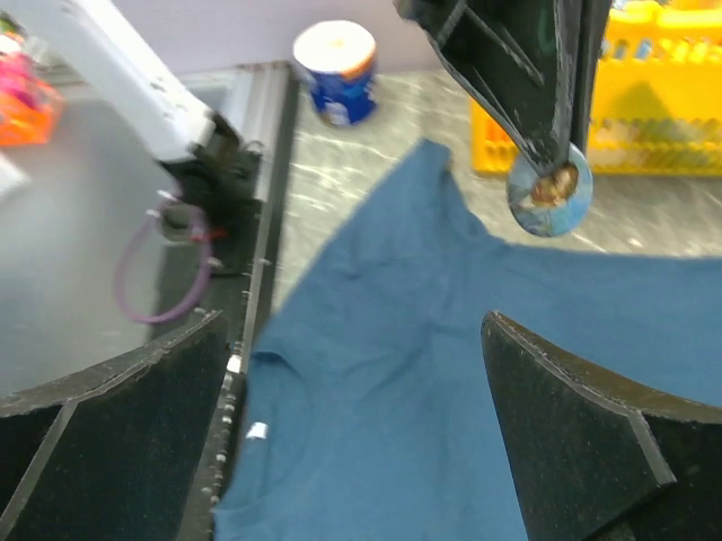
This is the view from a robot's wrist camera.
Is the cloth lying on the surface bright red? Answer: No, it's blue.
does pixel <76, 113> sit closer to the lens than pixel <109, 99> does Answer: no
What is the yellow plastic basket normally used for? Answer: Holding or storing things
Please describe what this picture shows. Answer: Dark gripper fingers are seen above a blue garment spread on a pale mottled surface, with a small round object held at the top, a yellow basket and a blue-and-white container behind, and some robot hardware on the left.
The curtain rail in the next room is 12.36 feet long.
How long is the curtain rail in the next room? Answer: 12.36 feet
